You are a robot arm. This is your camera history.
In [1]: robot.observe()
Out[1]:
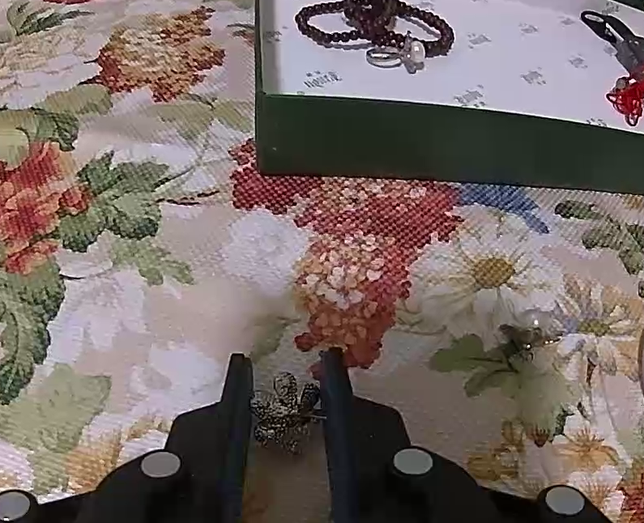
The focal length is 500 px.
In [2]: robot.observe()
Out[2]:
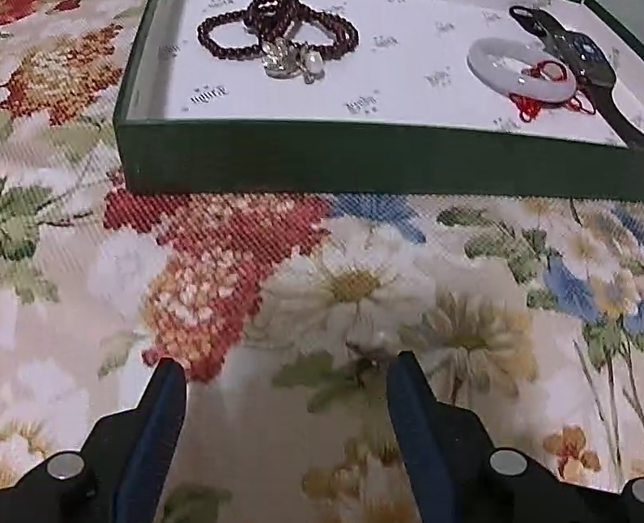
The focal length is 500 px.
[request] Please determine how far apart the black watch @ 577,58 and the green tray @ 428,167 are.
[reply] roughly 0.179 metres
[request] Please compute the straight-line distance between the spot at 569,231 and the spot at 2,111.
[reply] roughly 0.272 metres
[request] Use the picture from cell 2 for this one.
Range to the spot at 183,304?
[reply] roughly 0.152 metres
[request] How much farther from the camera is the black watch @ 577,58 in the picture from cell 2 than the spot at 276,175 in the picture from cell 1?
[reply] 0.093 metres
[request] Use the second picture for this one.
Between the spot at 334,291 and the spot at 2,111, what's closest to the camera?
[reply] the spot at 334,291
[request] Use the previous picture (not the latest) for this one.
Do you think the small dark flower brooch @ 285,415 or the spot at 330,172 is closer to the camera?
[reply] the small dark flower brooch @ 285,415
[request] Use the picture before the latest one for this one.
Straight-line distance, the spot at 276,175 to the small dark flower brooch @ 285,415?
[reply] roughly 0.088 metres
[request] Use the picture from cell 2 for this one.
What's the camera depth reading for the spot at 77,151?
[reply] roughly 0.186 metres
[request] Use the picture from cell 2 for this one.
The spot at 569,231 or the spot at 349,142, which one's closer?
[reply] the spot at 349,142
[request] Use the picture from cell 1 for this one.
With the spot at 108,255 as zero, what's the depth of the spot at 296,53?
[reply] roughly 0.080 metres
